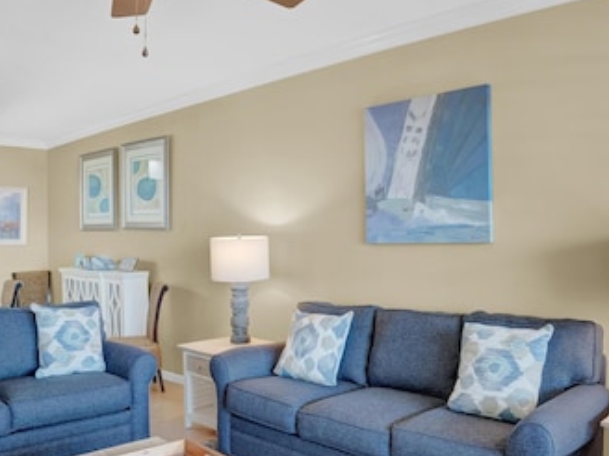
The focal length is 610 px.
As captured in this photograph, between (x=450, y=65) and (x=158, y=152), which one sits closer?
(x=450, y=65)

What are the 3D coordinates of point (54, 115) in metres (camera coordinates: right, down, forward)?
(-2.43, -1.10, 6.15)

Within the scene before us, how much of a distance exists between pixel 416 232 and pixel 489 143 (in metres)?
0.68

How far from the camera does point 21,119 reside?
6.35 m

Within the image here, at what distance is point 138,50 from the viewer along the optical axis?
4.14 m

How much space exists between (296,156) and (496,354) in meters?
2.19

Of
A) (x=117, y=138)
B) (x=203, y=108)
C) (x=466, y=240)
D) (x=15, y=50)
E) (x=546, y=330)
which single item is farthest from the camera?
(x=117, y=138)

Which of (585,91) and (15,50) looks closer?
(585,91)

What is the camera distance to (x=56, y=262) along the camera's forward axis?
7.54 m

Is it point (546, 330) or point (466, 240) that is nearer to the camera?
point (546, 330)

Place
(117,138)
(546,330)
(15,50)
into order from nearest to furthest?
(546,330) → (15,50) → (117,138)

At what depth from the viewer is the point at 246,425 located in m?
3.46

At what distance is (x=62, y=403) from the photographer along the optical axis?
134 inches

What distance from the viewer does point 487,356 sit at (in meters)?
2.78

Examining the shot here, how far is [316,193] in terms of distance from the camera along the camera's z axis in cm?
425

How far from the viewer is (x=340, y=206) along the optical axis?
4.09 m

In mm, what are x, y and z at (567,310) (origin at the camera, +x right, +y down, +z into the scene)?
(1339, 421, 2981)

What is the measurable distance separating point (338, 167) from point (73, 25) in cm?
180

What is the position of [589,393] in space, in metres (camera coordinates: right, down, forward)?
(1.26, 0.73, 2.57)

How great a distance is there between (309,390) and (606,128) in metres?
2.05

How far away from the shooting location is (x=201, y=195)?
525 centimetres

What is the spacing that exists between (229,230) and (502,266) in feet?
8.03

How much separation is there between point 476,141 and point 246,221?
212 cm
